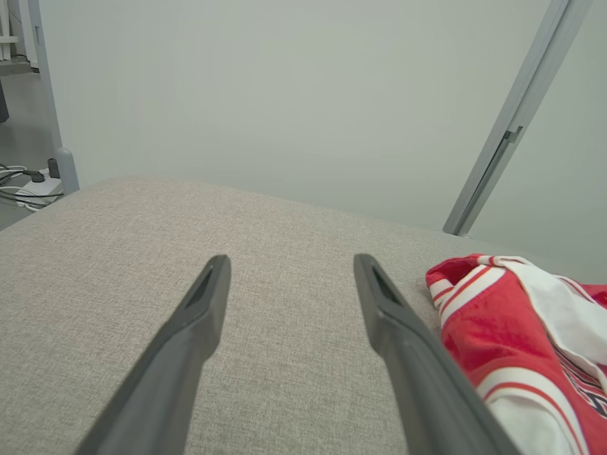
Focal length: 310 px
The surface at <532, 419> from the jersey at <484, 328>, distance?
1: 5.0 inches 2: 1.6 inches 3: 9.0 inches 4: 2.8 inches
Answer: 4
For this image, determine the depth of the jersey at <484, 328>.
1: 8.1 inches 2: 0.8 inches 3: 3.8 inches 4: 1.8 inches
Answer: 1
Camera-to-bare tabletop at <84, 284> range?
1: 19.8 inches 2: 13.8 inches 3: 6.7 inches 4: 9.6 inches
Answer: 4
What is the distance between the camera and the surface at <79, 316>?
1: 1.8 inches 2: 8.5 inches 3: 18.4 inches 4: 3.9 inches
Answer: 2
